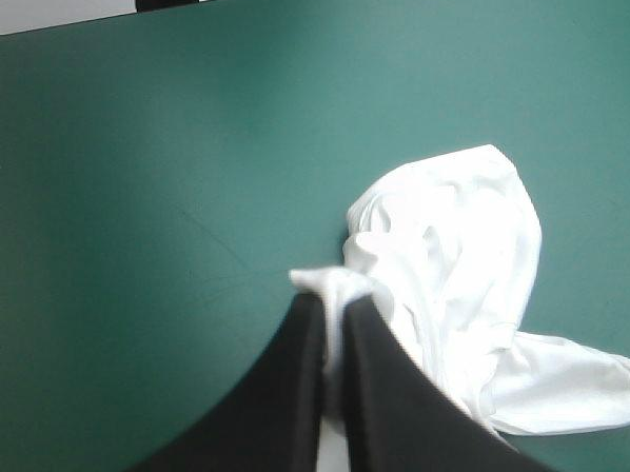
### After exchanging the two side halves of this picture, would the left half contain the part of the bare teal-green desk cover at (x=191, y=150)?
no

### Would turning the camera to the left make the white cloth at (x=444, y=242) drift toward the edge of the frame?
yes

